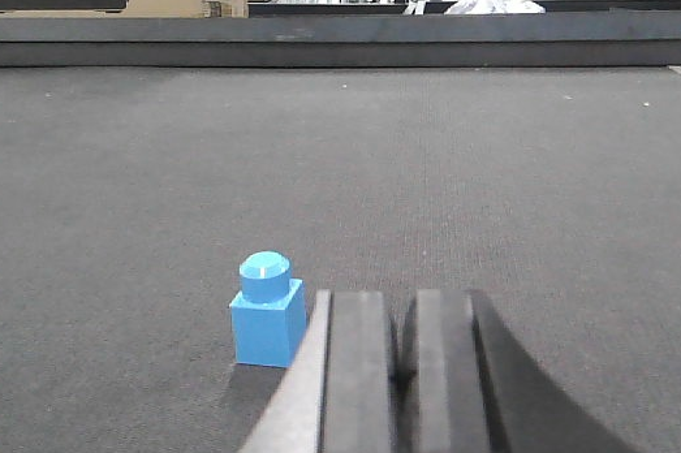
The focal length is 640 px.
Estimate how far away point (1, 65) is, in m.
1.091
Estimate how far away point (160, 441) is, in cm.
31.2
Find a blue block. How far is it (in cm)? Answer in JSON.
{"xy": [270, 314], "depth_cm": 35.6}
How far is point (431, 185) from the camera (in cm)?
59.4
